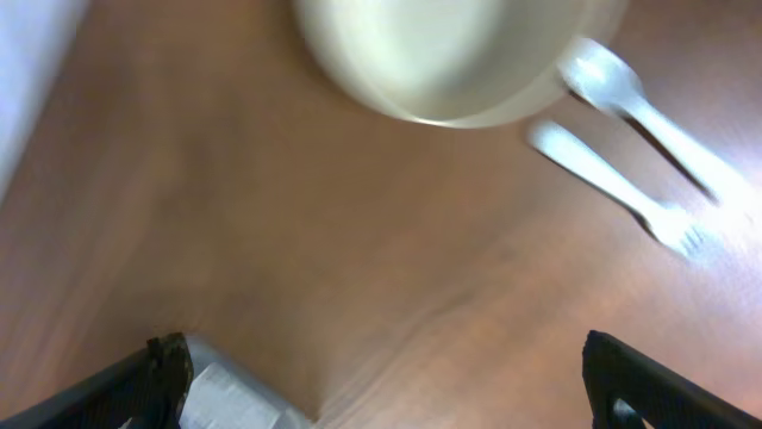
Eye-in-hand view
Q: Work out how far the gripper fingertips are from the white plastic fork @ (x=670, y=224).
A: From the fingertips, the distance to the white plastic fork @ (x=670, y=224) comes to 28.9 centimeters.
Q: Starting from the current fingertip position, how should the arm move in the gripper frame to reach the white spoon @ (x=599, y=76)?
A: Relative to the jaws and in their own frame, the white spoon @ (x=599, y=76) is 15.2 centimeters to the right, 4.7 centimeters up and 20.9 centimeters forward.
